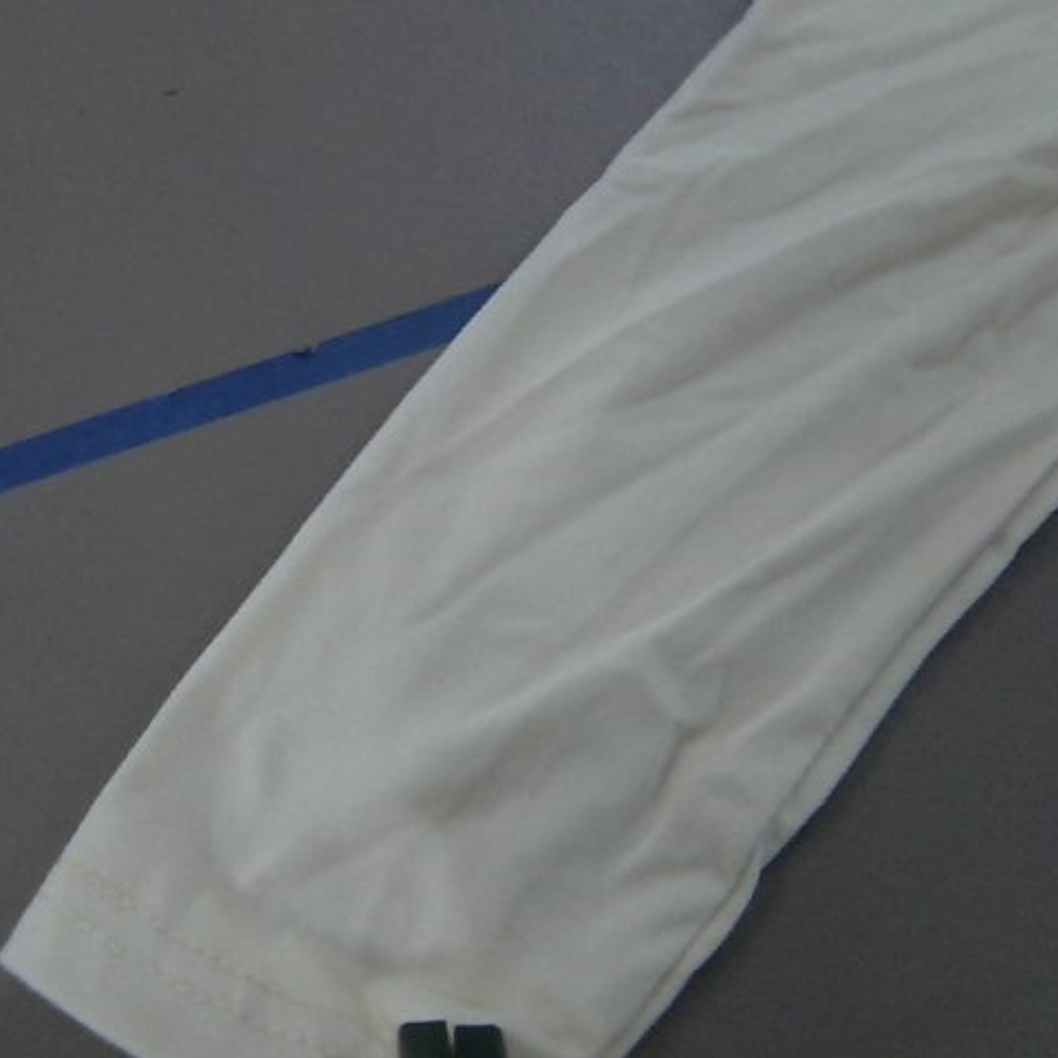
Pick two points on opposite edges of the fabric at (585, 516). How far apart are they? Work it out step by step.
Physical size ≈ 11.0 cm
Edge pixels: (419, 386), (864, 735)
Size in the image = √((864 − 419)² + (735 − 386)²) = 566 px
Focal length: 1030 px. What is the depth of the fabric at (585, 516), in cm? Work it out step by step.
Distance from the camera = focal length × physical size ÷ size in the image = 1030 × 11.0 ÷ 566 = 20.0 cm
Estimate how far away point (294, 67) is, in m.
0.245
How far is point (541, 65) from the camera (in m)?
0.243
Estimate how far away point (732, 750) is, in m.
0.189
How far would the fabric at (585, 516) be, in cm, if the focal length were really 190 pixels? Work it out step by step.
Distance from the camera = focal length × physical size ÷ size in the image = 190 × 11.0 ÷ 566 = 3.7 cm
